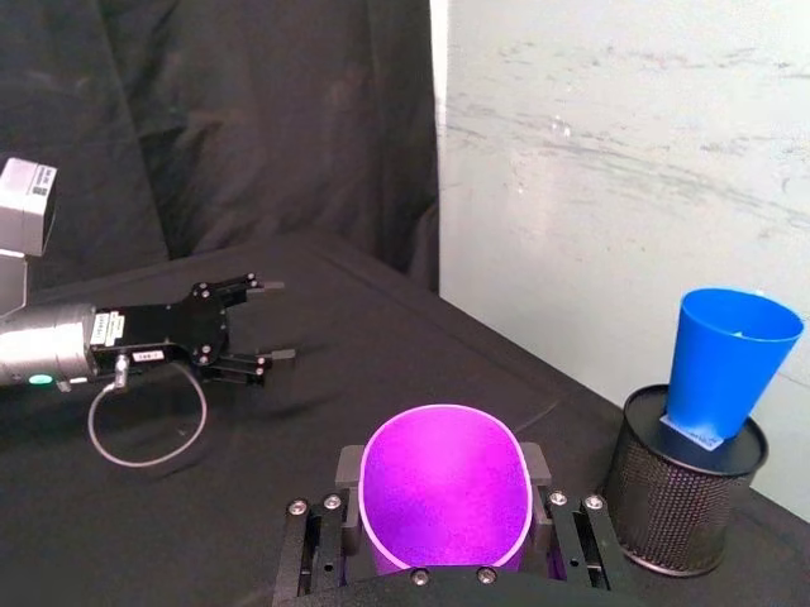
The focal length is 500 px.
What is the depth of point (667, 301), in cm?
69.3
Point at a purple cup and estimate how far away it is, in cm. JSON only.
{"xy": [446, 486], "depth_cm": 16.8}
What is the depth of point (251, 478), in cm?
40.8
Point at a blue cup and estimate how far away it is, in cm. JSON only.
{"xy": [735, 340], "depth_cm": 26.9}
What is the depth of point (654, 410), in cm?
33.8
